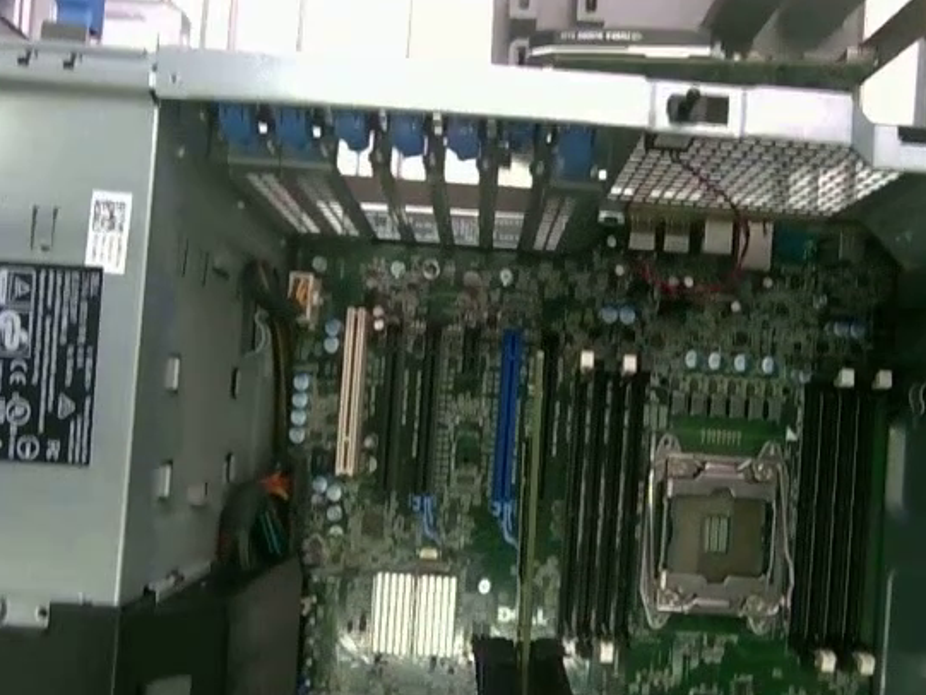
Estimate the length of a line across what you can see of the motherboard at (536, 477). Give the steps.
Physical size: about 30.7 cm
Edges: (298, 466), (874, 494)
Size in pixels = sqrt((874 - 298)^2 + (494 - 466)^2) = 577 px
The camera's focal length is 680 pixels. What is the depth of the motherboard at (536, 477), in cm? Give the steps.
Distance = focal length * physical size / size in pixels = 680 * 30.7 / 577 = 36.2 cm
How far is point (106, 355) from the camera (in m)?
0.214
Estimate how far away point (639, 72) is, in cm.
31.2
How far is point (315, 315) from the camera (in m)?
0.352
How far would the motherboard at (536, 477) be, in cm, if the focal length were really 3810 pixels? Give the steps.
Distance = focal length * physical size / size in pixels = 3810 * 30.7 / 577 = 202.7 cm
